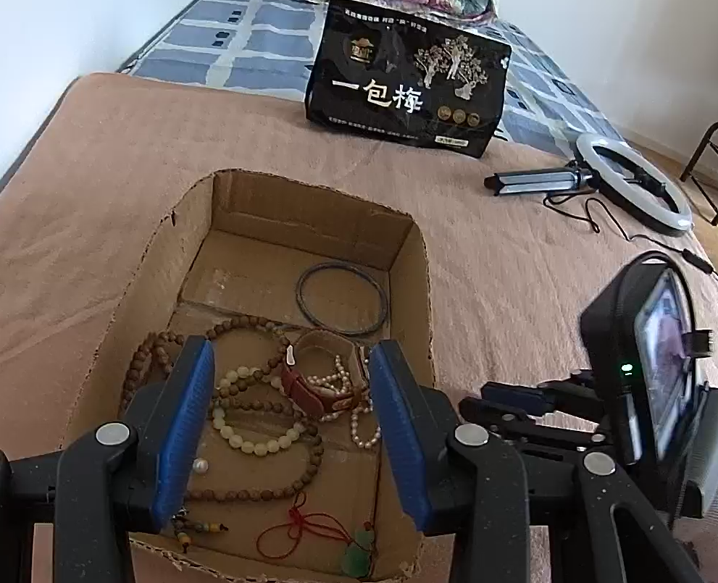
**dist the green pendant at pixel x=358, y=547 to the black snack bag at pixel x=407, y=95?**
45.2 centimeters

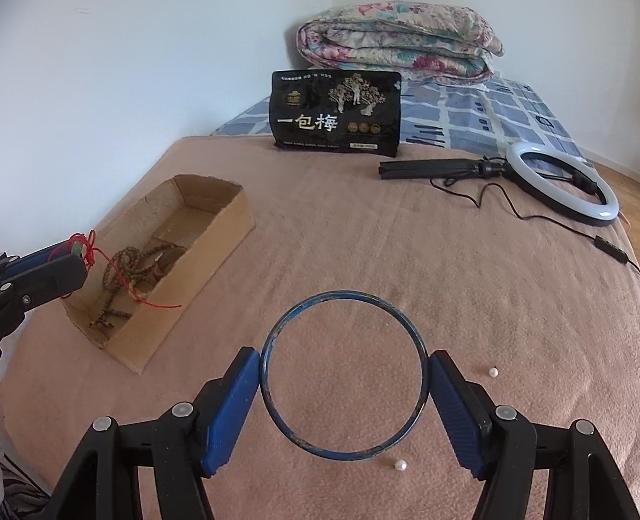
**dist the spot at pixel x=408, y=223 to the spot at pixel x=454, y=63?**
85.7 centimeters

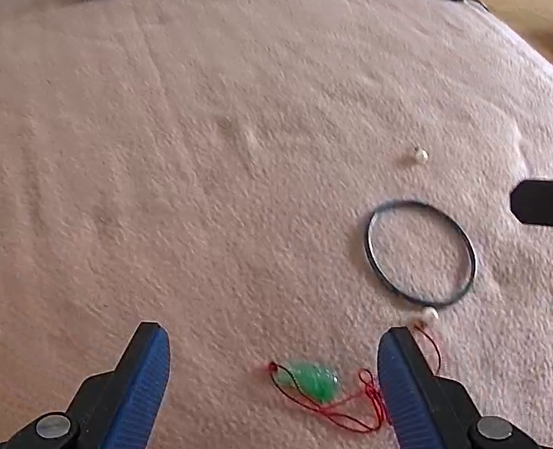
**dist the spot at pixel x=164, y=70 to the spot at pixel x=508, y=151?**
26.4 centimeters

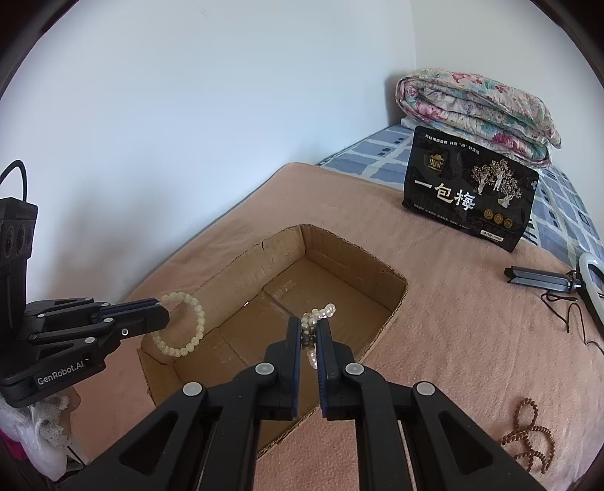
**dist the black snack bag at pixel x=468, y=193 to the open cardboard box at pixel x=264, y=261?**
33.9 centimeters

